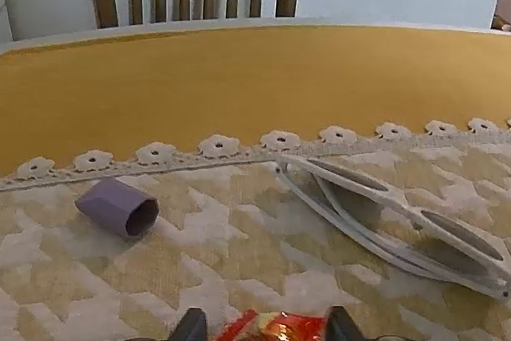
the small purple tube width (real)	22 mm
distance between the small purple tube at (120, 209) and the yellow cloth at (117, 95)	129 mm
the small purple tube camera depth	195 mm
